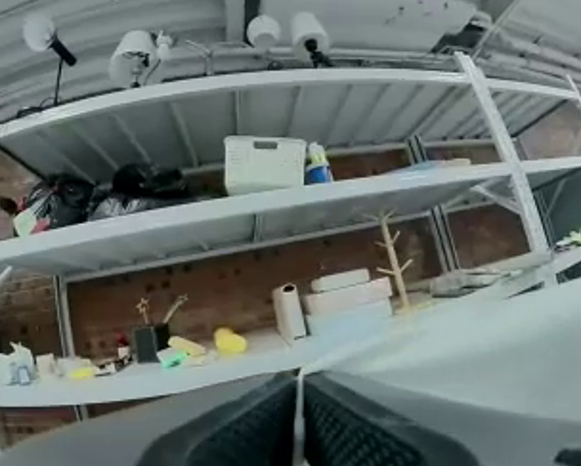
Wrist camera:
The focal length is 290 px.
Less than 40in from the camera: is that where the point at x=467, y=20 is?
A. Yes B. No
B
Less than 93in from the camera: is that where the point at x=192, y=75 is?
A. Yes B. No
A
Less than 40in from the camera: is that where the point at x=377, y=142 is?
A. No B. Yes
A
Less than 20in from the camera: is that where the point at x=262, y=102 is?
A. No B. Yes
A
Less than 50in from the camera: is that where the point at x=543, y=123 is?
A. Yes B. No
B
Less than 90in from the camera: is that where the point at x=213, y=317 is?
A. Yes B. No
A
